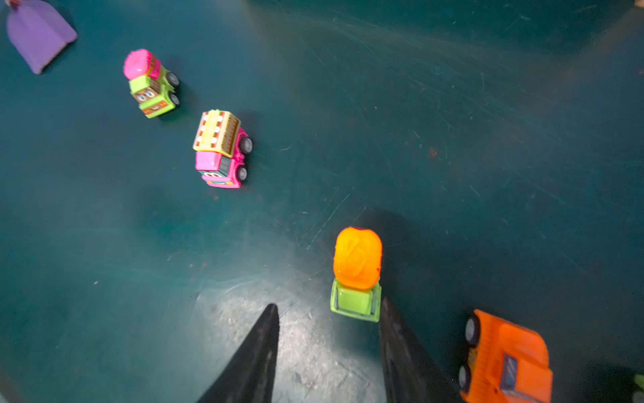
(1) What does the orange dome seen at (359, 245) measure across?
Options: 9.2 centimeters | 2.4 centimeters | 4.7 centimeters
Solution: 2.4 centimeters
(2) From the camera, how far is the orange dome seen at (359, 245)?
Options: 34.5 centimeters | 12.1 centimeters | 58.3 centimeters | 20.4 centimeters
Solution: 12.1 centimeters
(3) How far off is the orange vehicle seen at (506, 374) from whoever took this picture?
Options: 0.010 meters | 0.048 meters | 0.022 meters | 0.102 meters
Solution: 0.102 meters
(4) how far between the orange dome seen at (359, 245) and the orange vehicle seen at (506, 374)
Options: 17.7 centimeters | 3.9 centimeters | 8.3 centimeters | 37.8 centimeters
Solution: 8.3 centimeters
